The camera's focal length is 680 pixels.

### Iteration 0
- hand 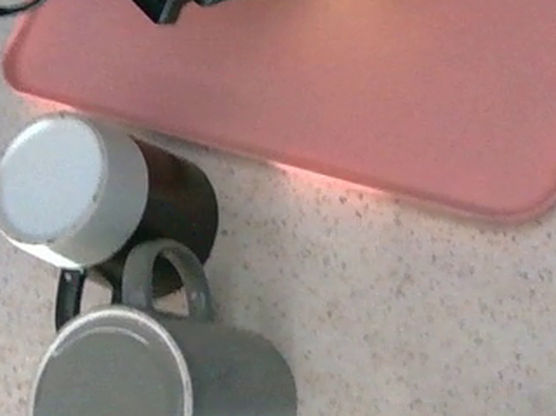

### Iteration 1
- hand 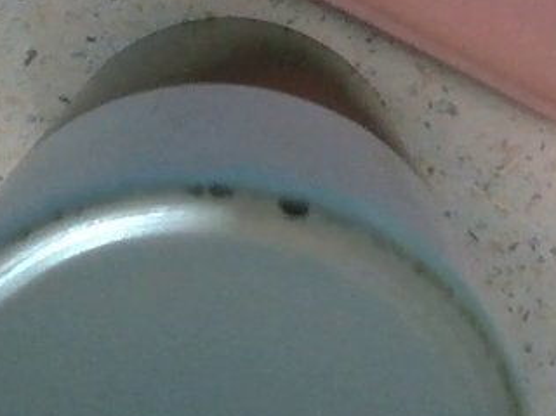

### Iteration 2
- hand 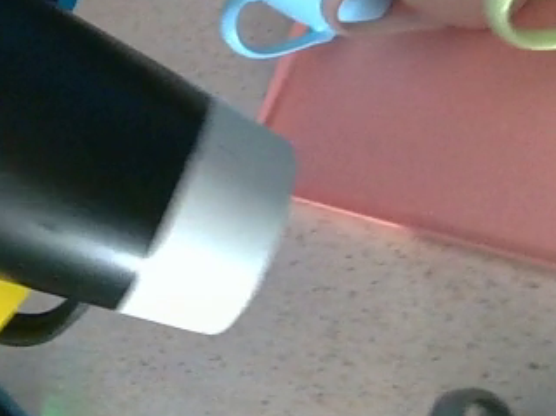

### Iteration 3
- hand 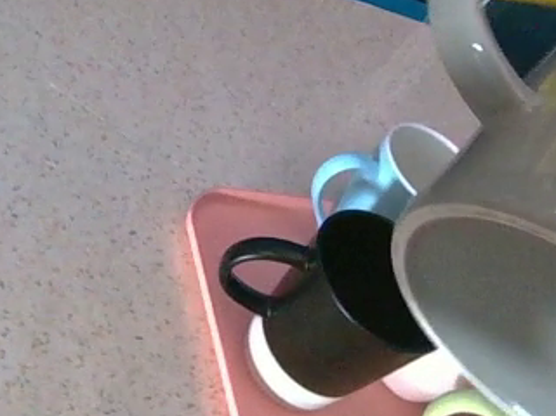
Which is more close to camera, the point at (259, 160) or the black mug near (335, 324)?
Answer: The black mug near (335, 324).
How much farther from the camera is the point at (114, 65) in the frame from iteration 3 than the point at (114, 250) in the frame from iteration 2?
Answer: 0.340 metres.
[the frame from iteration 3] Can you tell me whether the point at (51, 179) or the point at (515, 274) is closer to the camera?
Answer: The point at (515, 274).
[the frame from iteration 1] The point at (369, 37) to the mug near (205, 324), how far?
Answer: 0.108 metres.
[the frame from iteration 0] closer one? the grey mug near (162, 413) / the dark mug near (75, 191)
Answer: The grey mug.
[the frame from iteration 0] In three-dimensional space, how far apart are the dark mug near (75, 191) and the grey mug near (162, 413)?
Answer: 0.110 metres.
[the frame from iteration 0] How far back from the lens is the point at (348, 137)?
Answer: 0.377 metres.
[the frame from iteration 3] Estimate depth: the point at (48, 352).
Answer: 0.361 metres.
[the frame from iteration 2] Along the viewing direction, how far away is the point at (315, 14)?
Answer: 0.403 metres.
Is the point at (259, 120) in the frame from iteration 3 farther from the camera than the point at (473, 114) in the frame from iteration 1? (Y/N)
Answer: Y.
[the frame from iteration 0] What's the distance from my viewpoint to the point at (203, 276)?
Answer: 0.366 metres.
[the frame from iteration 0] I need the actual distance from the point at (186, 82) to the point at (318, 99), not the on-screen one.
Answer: 0.089 metres.
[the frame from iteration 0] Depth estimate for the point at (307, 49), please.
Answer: 0.399 metres.
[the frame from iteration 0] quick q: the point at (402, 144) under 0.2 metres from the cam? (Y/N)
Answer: N.
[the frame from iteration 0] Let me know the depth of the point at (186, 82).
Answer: 0.422 metres.
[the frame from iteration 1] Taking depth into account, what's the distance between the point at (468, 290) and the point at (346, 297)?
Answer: 0.012 metres.
